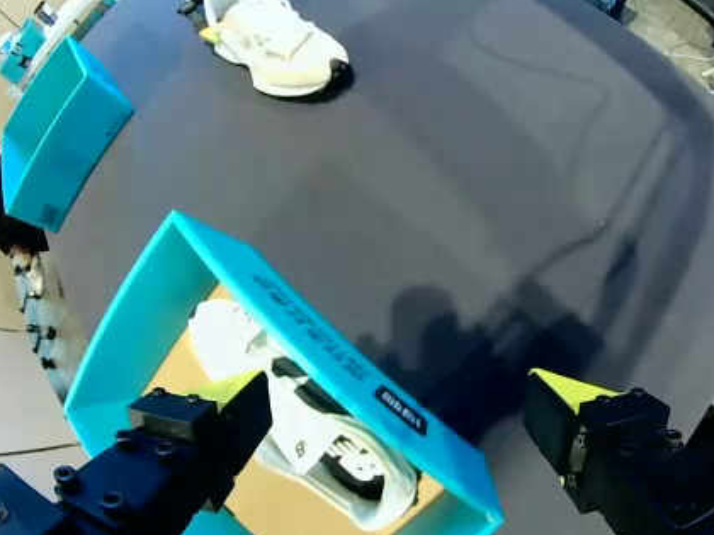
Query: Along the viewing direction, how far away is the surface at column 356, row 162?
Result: Close to 41.9 cm.
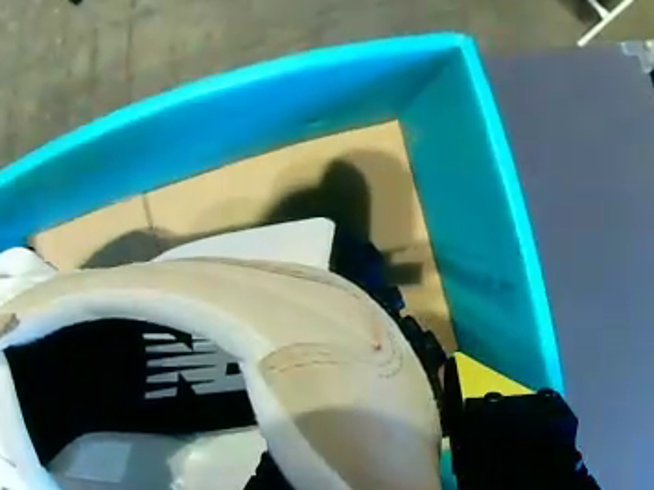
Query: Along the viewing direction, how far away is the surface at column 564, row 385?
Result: Close to 31.1 cm.
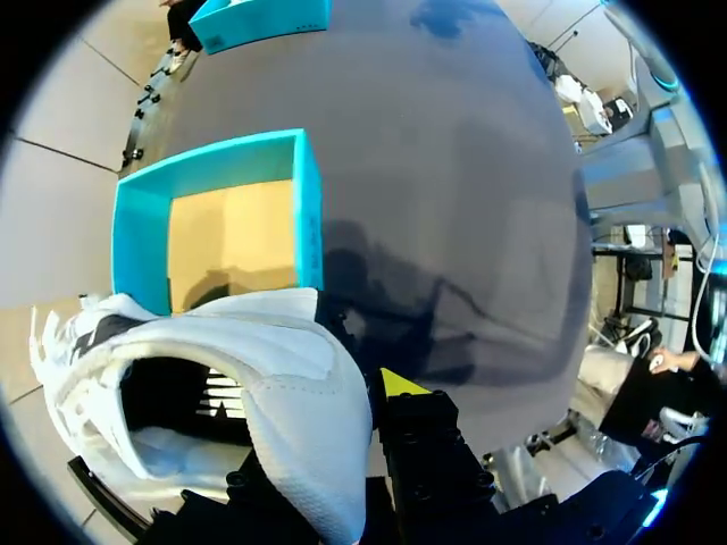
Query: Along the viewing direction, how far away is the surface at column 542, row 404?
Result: Close to 40.9 cm.
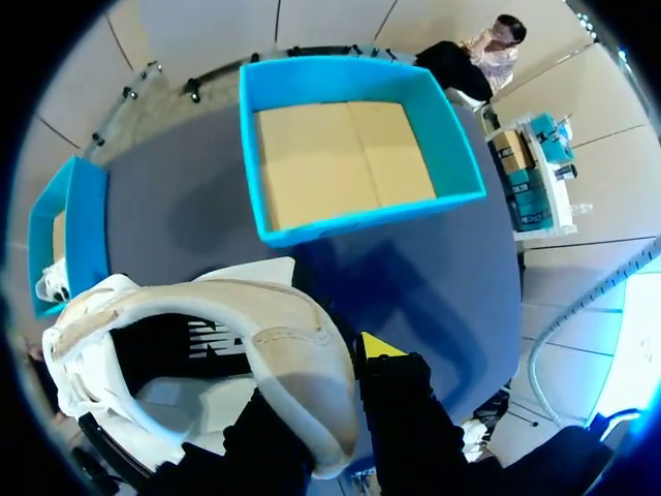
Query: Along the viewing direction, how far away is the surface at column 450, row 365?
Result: Close to 45.2 cm.
